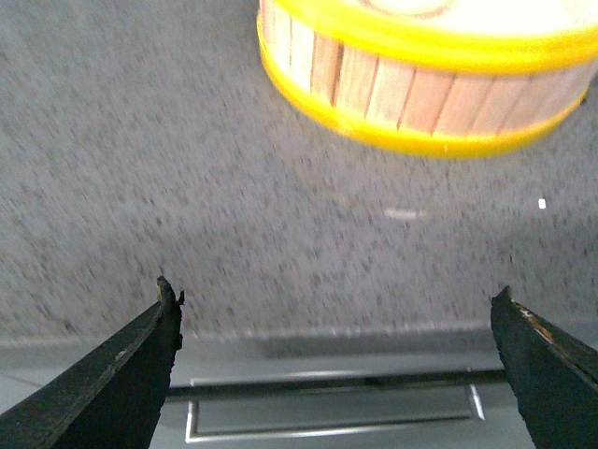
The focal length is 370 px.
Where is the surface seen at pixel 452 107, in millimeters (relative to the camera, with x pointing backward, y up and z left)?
(-175, 58, -73)

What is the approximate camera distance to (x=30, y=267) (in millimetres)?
160

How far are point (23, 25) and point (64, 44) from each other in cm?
4.0

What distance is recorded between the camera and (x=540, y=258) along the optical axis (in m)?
0.172

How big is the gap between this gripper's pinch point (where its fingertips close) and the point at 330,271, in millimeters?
63

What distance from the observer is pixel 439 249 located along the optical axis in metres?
0.173

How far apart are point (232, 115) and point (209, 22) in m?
0.101

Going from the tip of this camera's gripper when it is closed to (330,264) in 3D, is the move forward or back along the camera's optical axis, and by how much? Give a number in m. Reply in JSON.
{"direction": "forward", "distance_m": 0.064}

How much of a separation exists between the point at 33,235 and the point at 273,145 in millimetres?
123

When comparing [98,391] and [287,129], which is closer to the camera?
[98,391]

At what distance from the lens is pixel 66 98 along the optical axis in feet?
0.713

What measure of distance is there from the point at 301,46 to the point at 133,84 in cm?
11.0

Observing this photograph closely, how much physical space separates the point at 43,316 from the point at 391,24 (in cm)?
18.7

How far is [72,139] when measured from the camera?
200 mm

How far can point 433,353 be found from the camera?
16.2 centimetres

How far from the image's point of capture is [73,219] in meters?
0.173

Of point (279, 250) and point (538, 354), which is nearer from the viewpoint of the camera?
point (538, 354)

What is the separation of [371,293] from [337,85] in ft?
0.342

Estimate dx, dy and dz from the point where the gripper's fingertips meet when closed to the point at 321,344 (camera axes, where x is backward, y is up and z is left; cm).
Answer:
(-5.1, -2.9, 0.1)

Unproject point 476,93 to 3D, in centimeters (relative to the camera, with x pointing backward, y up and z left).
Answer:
(-16.8, 6.2, -8.1)

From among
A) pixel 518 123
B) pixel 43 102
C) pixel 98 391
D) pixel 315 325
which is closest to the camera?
pixel 98 391

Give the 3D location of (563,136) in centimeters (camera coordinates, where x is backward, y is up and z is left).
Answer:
(-21.6, 5.5, -15.5)

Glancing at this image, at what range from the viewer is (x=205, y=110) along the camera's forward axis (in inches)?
8.49

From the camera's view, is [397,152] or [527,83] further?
[397,152]

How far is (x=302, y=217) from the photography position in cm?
17.9

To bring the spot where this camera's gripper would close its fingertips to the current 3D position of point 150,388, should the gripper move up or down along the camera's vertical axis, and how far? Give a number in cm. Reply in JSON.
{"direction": "down", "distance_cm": 1.7}

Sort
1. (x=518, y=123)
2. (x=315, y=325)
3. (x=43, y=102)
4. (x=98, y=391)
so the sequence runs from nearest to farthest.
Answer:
(x=98, y=391)
(x=315, y=325)
(x=518, y=123)
(x=43, y=102)
